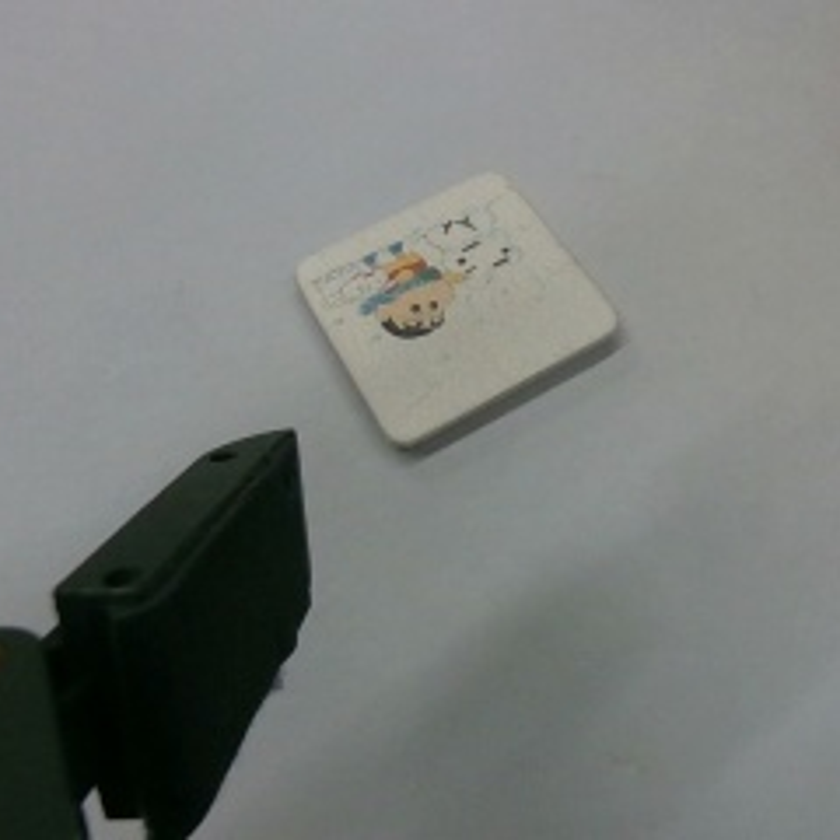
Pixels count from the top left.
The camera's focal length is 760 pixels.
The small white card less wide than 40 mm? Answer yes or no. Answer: no
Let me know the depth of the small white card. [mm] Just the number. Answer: 182
